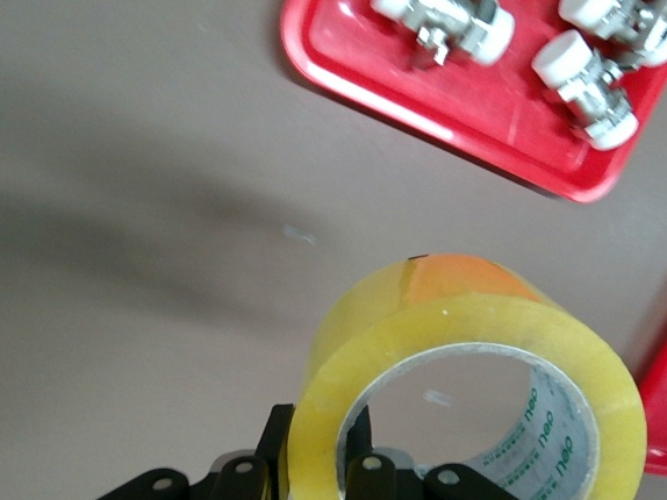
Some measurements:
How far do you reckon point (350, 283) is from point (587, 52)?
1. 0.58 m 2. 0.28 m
2

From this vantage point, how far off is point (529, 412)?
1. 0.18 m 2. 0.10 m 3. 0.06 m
1

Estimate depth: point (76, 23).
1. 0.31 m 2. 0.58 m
1

